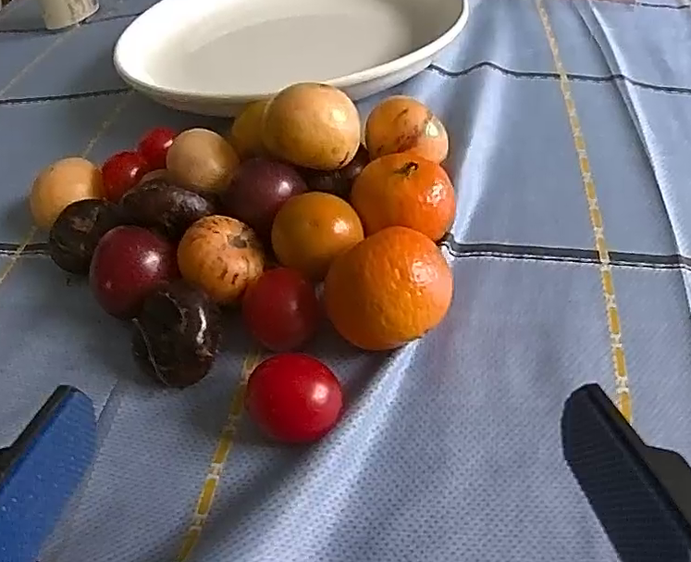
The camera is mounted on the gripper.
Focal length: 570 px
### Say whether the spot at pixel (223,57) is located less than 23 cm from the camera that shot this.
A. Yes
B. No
B

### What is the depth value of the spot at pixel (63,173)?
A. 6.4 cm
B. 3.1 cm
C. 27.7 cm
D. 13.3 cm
C

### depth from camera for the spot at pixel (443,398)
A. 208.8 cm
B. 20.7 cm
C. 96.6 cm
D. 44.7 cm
B

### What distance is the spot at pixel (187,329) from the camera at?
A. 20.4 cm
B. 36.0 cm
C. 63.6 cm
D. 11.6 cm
A

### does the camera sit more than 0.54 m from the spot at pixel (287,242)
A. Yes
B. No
B

